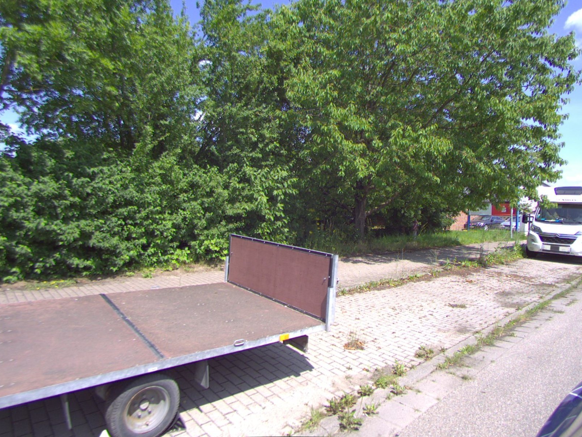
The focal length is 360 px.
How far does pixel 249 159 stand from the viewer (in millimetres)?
9528

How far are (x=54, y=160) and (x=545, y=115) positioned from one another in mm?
10082

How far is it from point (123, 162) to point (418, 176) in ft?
25.0

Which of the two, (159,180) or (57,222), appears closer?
(57,222)

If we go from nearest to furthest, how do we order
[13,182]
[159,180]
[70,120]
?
[13,182] < [159,180] < [70,120]

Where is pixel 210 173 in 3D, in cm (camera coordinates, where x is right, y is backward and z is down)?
(-184, -828, -99)

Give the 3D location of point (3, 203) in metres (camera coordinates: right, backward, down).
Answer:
(-4.25, -5.34, -0.22)

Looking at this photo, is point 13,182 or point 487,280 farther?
point 487,280

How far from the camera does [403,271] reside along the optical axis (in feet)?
27.2

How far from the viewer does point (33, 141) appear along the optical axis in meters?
7.07

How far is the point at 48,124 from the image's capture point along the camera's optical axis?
34.5 feet

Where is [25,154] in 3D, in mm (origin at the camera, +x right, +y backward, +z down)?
(-4608, -6245, -1059)

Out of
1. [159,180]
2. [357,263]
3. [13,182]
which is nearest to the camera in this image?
[13,182]

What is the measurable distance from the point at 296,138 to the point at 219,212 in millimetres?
5951

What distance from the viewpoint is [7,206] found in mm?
5842

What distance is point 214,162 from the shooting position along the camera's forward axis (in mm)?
9378

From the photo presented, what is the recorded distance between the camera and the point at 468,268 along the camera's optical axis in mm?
9882

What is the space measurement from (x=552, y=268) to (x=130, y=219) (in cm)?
1169

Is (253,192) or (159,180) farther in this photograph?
(253,192)

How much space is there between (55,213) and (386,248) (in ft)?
32.8

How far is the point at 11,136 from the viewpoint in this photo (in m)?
6.97

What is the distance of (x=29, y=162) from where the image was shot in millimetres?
6459

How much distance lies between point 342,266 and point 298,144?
3.87m
